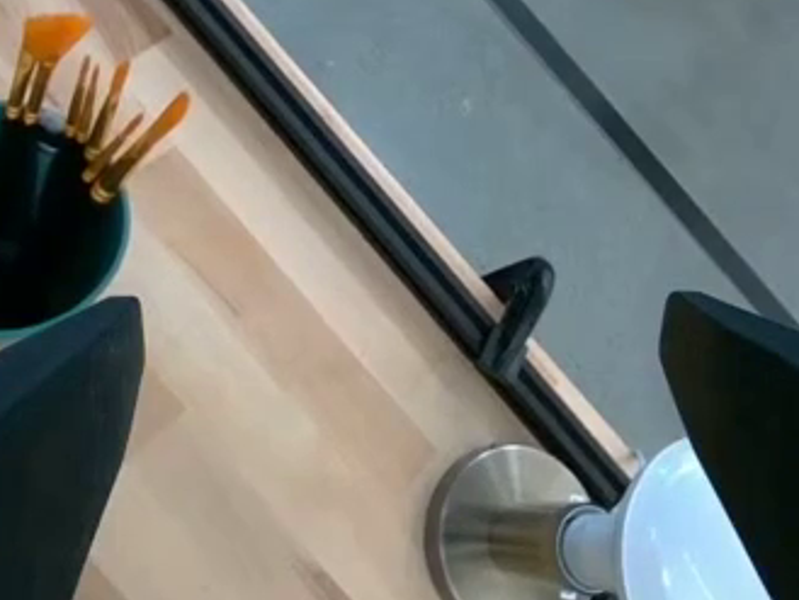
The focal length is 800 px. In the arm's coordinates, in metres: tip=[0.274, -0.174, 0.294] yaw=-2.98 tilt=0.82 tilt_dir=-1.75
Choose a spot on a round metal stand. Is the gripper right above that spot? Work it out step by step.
Round metal stand: at (535, 528)
Going straight down, the gripper lands at: (154, 476)
Offset right in the picture ≈ 0.181 m
Offset up in the picture ≈ -0.022 m
Picture right, in the arm's axes = (cos(yaw), sin(yaw)) = (cos(-2.98), sin(-2.98)) = (-0.987, -0.161)
Picture up, in the arm's axes = (-sin(yaw), cos(yaw)) = (0.161, -0.987)
Move = offset right × picture right + offset up × picture up = 0.181 × (-0.987, -0.161) + (-0.022) × (0.161, -0.987) = (-0.182, -0.007) m
Goal = tip + move = (0.274, -0.174) + (-0.182, -0.007) = (0.092, -0.181) m
Distance to move = √((-0.182)² + (-0.007)²) = 0.182 m
Lined up (within 0.02 m)? 0.182 ≥ 0.02, so no
